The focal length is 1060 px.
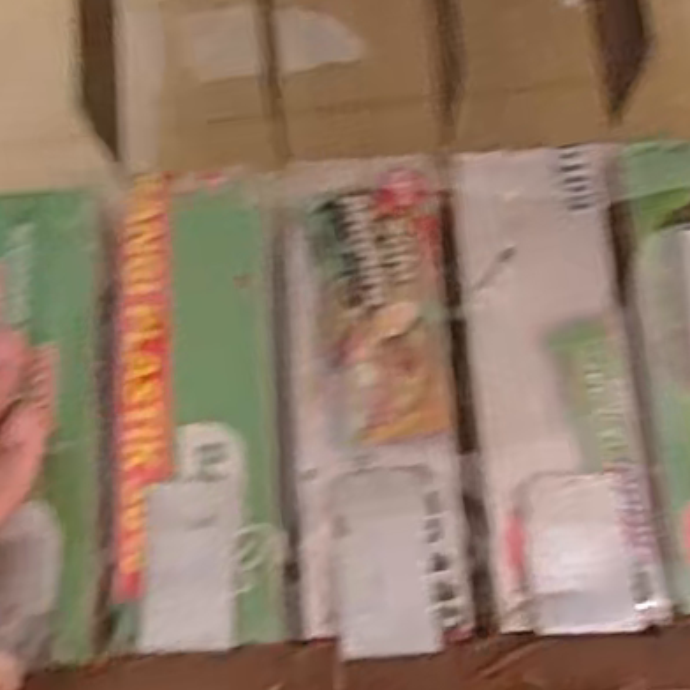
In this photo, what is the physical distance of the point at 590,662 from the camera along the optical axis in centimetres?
31.0

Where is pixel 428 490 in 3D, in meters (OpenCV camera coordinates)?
(0.023, 0.040, 0.294)

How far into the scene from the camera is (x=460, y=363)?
30.4 centimetres

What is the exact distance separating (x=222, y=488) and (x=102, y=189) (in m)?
0.100

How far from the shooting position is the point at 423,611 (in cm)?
28.2

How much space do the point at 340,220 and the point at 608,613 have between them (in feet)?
0.432

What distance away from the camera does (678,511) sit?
0.291 meters

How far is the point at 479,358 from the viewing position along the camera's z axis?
11.90 inches

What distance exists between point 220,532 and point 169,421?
34mm

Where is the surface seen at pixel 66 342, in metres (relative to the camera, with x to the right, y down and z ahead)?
(-0.082, -0.001, 0.309)

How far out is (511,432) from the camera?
29.6 cm

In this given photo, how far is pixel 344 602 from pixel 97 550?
0.070 metres

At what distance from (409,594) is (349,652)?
0.85 inches

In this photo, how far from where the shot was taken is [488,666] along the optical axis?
302 millimetres

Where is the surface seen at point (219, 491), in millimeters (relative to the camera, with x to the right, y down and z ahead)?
(-35, 41, 296)

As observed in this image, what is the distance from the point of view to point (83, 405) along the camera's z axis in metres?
0.306

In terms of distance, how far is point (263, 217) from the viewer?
12.35 inches

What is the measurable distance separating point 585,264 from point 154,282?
127 millimetres
